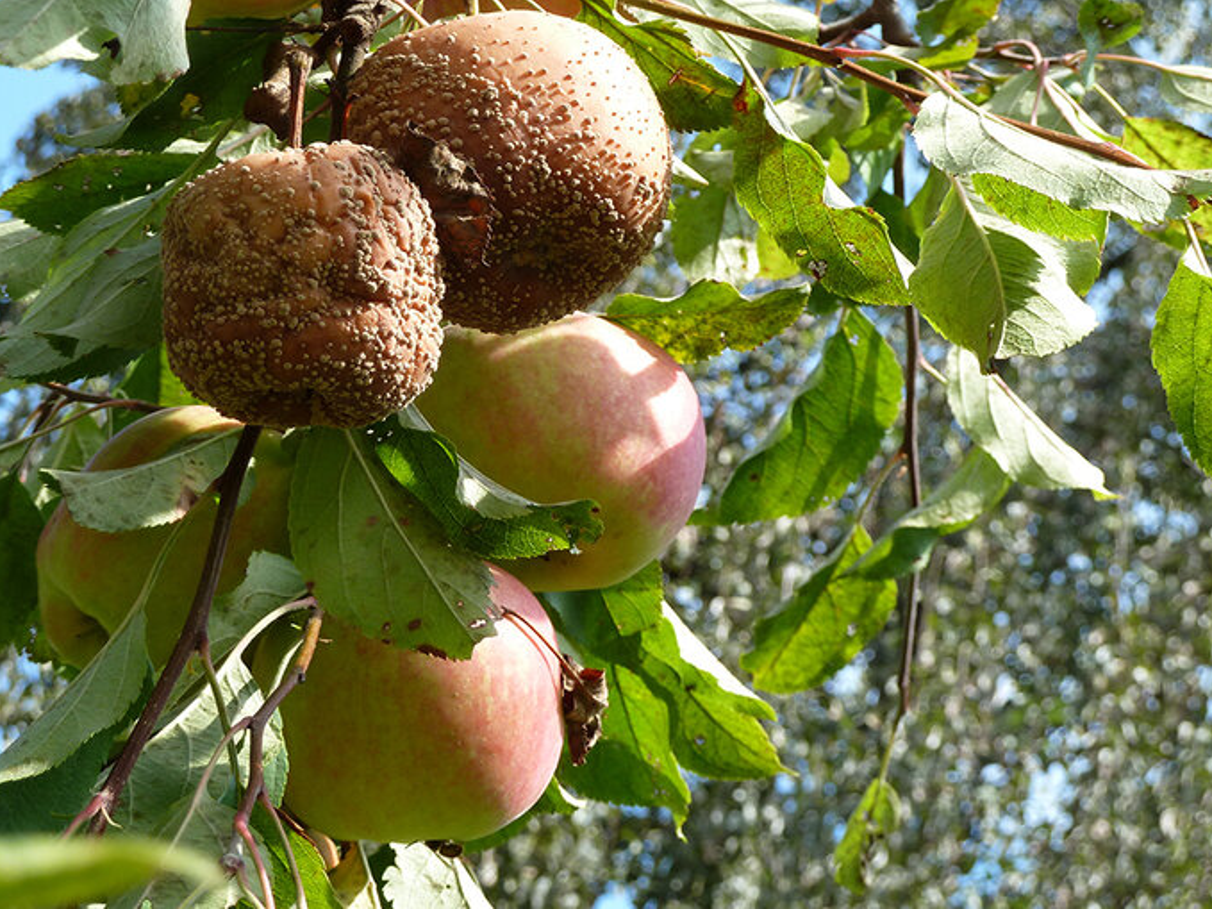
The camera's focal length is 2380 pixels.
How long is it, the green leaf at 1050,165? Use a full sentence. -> In real life, the green leaf at 1050,165 is about 0.067 meters long.
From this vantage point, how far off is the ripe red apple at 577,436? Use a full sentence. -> Seen from the camera, the ripe red apple at 577,436 lies at a depth of 0.570 meters.
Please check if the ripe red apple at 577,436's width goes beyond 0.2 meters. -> No.
